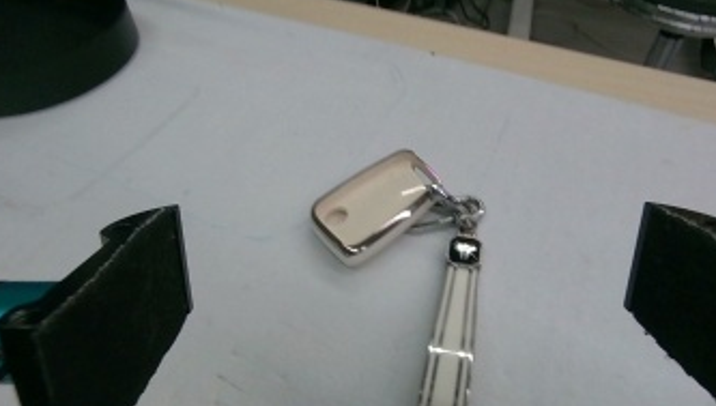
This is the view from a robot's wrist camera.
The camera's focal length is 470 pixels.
In this image, the depth of the short striped strap at column 450, row 334 is roughly 191 mm.
Measured in 3D, the distance from the key fob at column 375, row 209 to the short striped strap at column 450, row 334 is 69 mm.
Relative to the camera, the key fob at column 375, row 209 sits at a depth of 228 mm.
In this image, the depth of the spot at column 545, row 267 is roughly 220 mm.
Given the spot at column 577, row 314 and the spot at column 293, row 228, the farther one from the lens is the spot at column 293, row 228.
The camera depth at the spot at column 514, row 291 is 212 mm.
Measured from the camera, the spot at column 551, row 374 is 186 mm away.
Along the camera's viewing axis, the spot at column 181, row 136 is 293 mm out.
